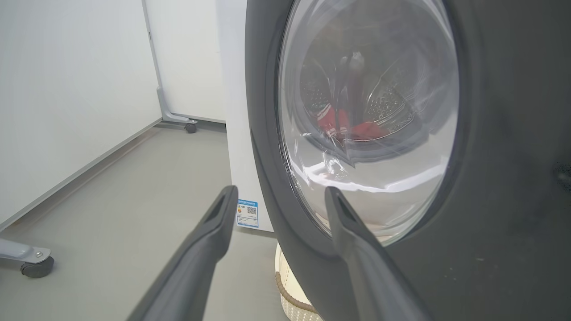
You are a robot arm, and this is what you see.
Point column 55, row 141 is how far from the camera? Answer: Approximately 66.6 cm.
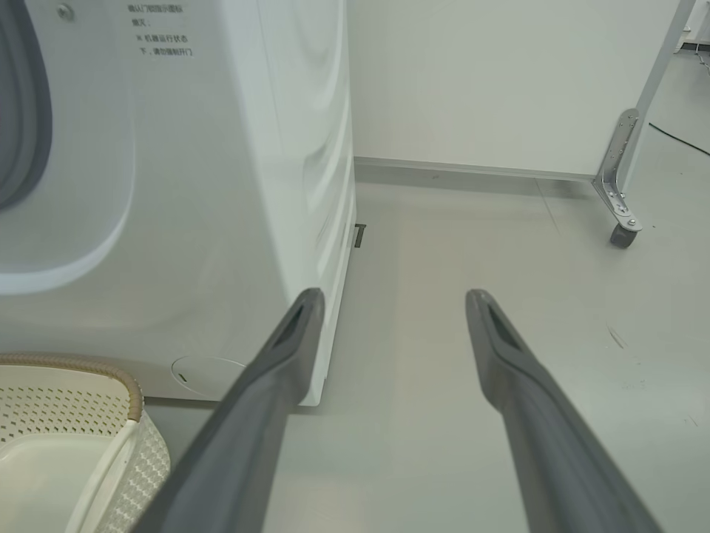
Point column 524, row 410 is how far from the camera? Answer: Approximately 7.1 cm.
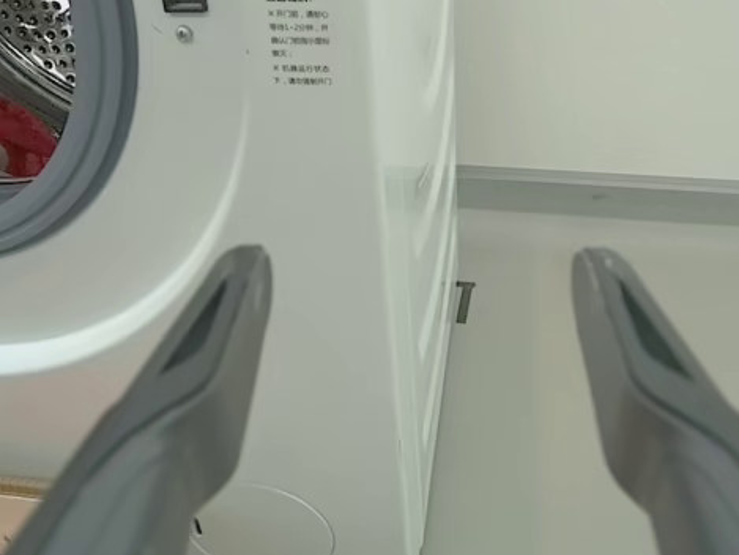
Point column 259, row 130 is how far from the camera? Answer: Approximately 37.9 cm.
